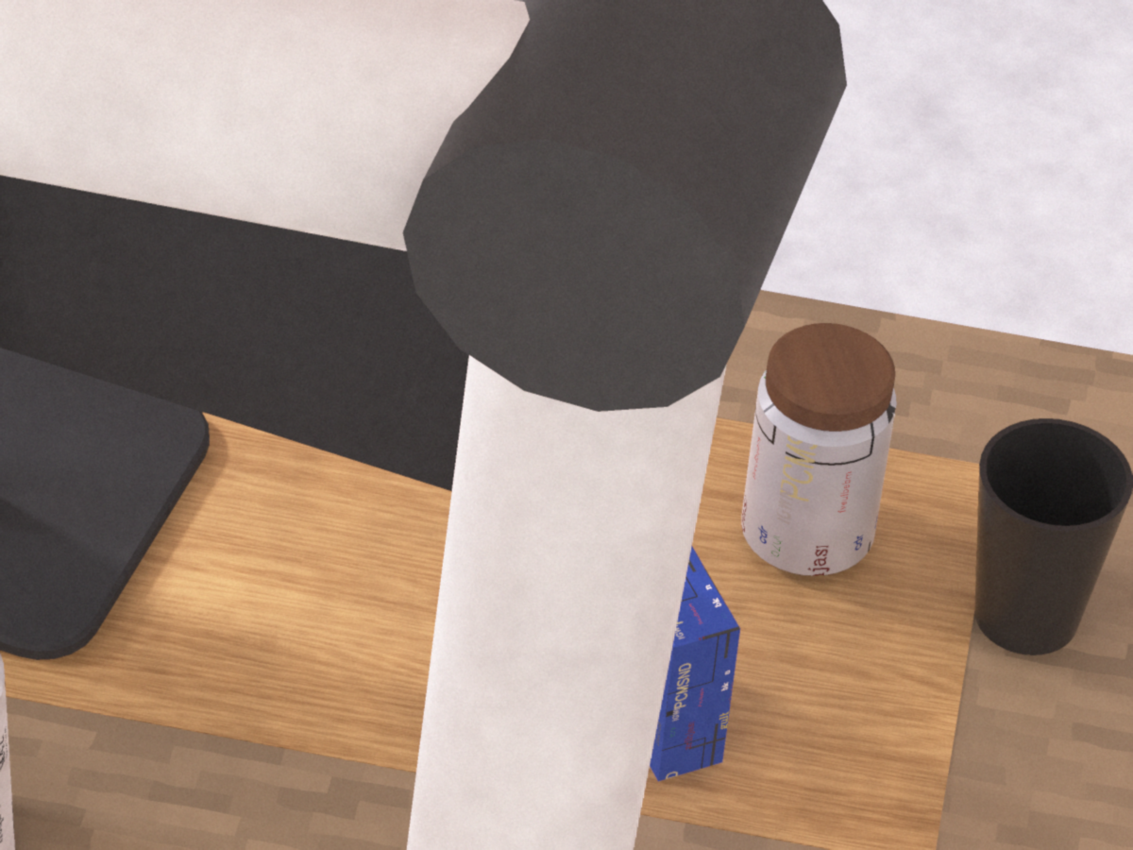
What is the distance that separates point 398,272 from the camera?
5.623ft

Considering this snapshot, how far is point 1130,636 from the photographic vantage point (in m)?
1.900

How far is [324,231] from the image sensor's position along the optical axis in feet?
3.679

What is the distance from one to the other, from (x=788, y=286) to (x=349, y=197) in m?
2.161

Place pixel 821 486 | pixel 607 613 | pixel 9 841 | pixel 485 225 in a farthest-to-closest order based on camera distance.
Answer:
pixel 821 486 → pixel 9 841 → pixel 607 613 → pixel 485 225

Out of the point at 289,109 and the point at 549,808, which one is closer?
the point at 289,109

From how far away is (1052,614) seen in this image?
73.32 inches

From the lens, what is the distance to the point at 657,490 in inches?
45.63

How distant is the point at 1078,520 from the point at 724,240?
859 mm

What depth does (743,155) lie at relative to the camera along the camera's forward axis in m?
1.067

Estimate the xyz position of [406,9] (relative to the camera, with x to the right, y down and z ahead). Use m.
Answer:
(-0.042, -0.110, 1.099)

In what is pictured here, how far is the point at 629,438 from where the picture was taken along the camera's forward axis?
3.730 ft

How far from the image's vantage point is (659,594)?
3.941ft

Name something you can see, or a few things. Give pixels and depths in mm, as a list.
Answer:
- jar (819, 449): 1845 mm

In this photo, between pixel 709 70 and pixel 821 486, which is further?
pixel 821 486

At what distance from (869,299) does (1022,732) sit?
140.5 cm

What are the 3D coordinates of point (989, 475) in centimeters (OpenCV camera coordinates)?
(18.9, 2.3, 185.5)

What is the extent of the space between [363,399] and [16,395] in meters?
0.244
